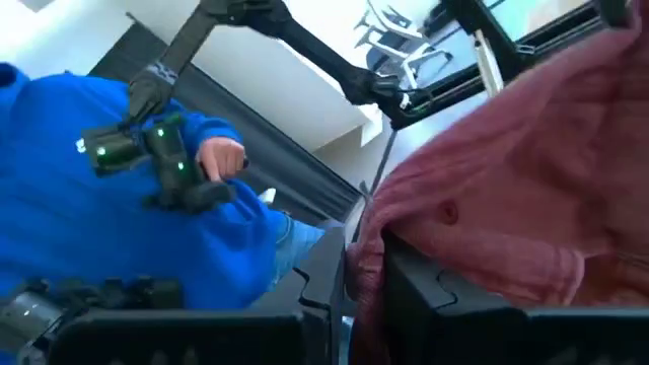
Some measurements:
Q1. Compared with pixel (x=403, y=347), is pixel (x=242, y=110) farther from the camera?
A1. yes

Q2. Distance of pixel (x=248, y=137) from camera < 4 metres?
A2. yes

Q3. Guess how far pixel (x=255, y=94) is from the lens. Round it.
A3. approx. 3.0 metres

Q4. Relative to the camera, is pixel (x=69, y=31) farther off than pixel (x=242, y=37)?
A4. no

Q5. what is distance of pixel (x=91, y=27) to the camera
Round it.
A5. approx. 2.0 metres

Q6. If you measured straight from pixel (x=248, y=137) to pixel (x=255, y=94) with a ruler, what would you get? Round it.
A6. approx. 0.9 metres

